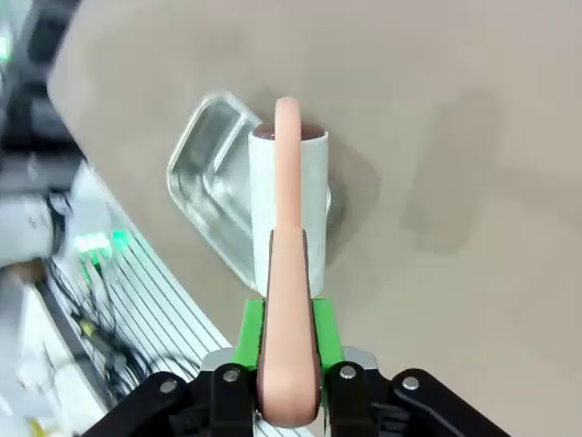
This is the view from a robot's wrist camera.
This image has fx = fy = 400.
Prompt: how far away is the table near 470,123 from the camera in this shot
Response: 32.3 centimetres

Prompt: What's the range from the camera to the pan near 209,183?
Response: 46.5 centimetres

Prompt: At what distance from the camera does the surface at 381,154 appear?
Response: 36.7 centimetres

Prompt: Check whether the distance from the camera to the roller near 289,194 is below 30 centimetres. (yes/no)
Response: Yes

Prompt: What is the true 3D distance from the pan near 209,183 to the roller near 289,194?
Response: 30.3 centimetres

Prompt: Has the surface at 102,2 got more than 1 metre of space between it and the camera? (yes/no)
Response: No

